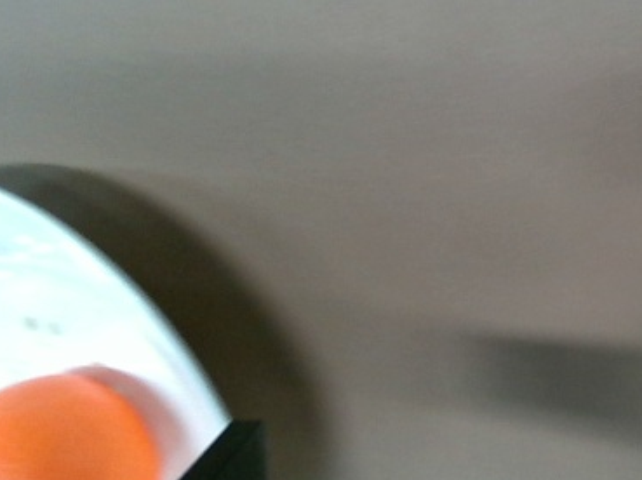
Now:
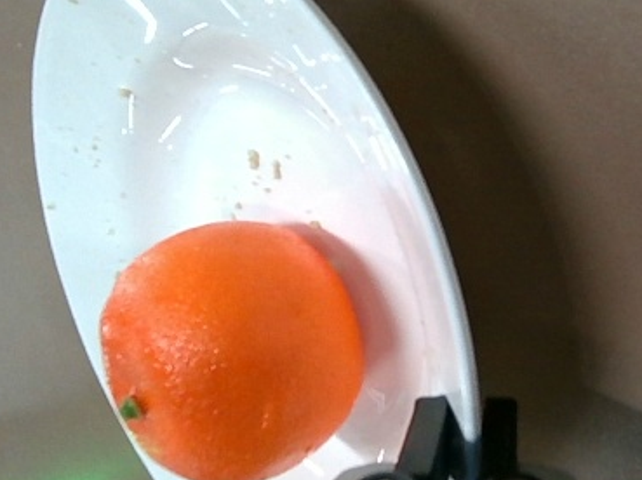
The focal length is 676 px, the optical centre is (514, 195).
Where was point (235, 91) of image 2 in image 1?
[5, 279]
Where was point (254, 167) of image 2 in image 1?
[34, 329]
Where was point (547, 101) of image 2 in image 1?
[237, 254]
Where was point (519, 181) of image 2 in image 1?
[233, 307]
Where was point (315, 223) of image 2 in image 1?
[96, 363]
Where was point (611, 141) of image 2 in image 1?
[281, 273]
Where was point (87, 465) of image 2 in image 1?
out of view
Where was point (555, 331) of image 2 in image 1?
[281, 398]
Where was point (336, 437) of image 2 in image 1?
out of view
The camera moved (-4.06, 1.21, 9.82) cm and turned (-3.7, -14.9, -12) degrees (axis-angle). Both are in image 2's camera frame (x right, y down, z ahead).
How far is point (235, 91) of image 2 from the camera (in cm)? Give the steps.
In image 1: (5, 279)
Lens distortion: too large to triangulate
Depth by eye ≈ 20.5 cm
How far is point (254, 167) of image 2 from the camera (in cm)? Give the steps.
In image 1: (34, 329)
Lens distortion: too large to triangulate
Depth by eye ≈ 21.0 cm
